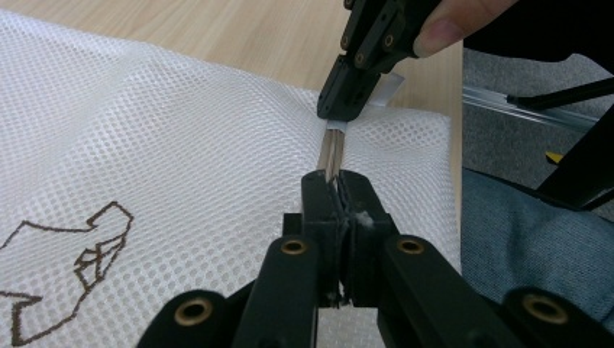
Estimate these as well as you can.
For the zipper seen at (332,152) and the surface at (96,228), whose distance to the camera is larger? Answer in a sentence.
The zipper seen at (332,152) is deeper.
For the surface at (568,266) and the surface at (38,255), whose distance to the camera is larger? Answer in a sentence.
The surface at (568,266) is deeper.
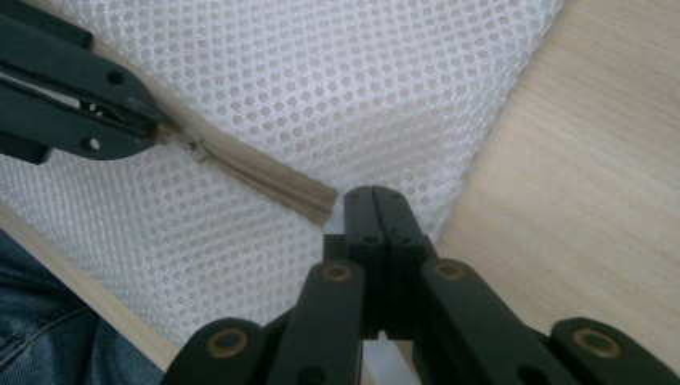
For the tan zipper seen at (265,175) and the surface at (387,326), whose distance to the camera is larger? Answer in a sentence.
The tan zipper seen at (265,175) is deeper.
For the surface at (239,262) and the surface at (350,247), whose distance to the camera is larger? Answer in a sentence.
The surface at (239,262) is deeper.
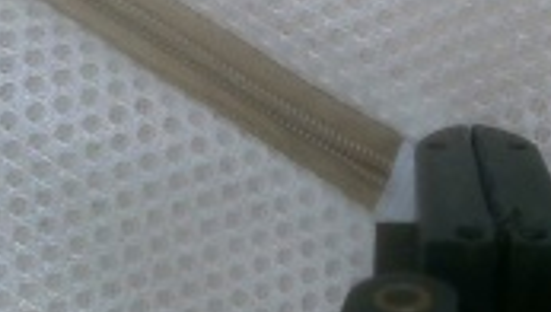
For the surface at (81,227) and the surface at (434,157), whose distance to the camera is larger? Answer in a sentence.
The surface at (81,227) is deeper.
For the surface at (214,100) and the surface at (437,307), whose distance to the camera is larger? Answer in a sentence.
The surface at (214,100) is deeper.
